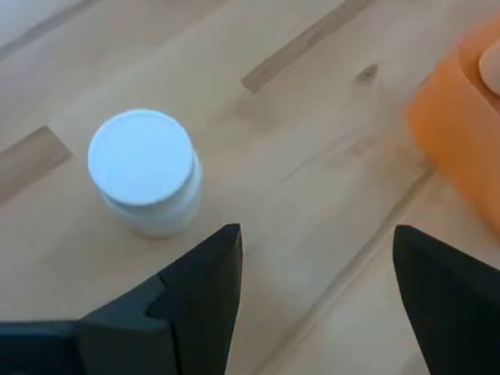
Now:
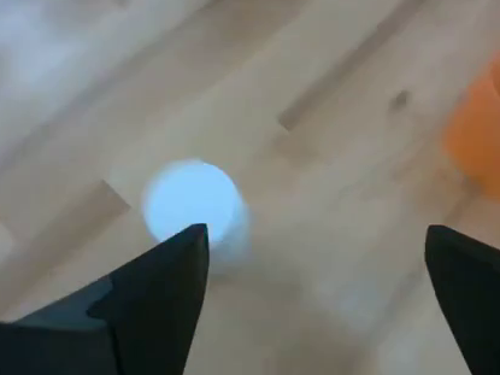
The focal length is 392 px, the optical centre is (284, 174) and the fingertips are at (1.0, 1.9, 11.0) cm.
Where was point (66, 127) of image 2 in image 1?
[8, 65]
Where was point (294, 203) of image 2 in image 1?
[252, 168]
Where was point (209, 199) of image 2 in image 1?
[161, 153]
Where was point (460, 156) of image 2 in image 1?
[421, 134]
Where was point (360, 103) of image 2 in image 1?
[327, 72]
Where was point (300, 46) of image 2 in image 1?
[271, 7]
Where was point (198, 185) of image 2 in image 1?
[150, 137]
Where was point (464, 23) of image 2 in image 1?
[437, 4]
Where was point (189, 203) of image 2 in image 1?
[139, 155]
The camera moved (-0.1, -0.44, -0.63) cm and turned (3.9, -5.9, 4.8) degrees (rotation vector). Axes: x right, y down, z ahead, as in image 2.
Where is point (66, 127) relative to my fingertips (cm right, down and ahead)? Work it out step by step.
Match in image 1: (8, 65)
Lens distortion: small
Without the rotation = (8, 65) rotated by (-3.9, 5.9, -4.8) degrees = (61, 119)
Disparity in y = 119 - 127 = -8 px, too small to triangulate
Depth by eye ≈ 23.8 cm
Right of the camera = (x - centre x) × depth / focal length = (66 - 284) × 23.8 / 392 = -13.2 cm
Down from the camera = (y - centre y) × depth / focal length = (127 - 174) × 23.8 / 392 = -2.9 cm
Offset = (right, down, depth) - fingertips = (-13.2, -2.9, 23.8) - (1.0, 1.9, 11.0) = (-14.2, -4.8, 12.8) cm
If I closed now, would that point be between the fingertips? no
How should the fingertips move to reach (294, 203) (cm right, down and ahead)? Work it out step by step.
Match in image 1: (252, 168)
Lens distortion: small
Without the rotation = (252, 168) rotated by (-3.9, 5.9, -4.8) degrees = (293, 196)
Disparity in y = 196 - 203 = -7 px, too small to triangulate
Depth by eye ≈ 23.6 cm
Right of the camera = (x - centre x) × depth / focal length = (294 - 284) × 23.6 / 392 = 0.6 cm
Down from the camera = (y - centre y) × depth / focal length = (203 - 174) × 23.6 / 392 = 1.7 cm
Offset = (right, down, depth) - fingertips = (0.6, 1.7, 23.6) - (1.0, 1.9, 11.0) = (-0.4, -0.2, 12.6) cm
If I closed now, would that point be between the fingertips? no
